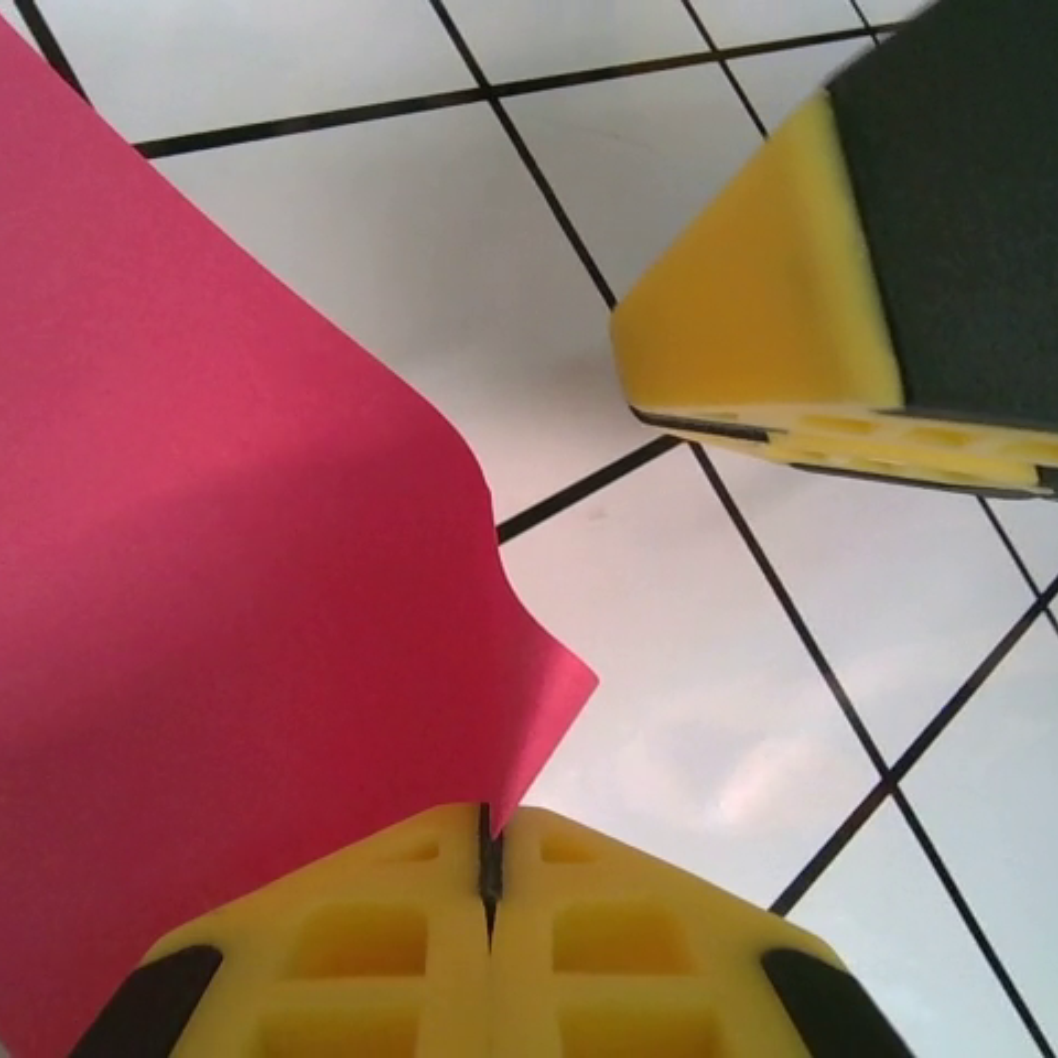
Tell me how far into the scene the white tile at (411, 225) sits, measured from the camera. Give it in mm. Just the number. 197
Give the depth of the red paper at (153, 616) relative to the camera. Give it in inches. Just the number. 5.6
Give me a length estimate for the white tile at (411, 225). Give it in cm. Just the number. 10.0
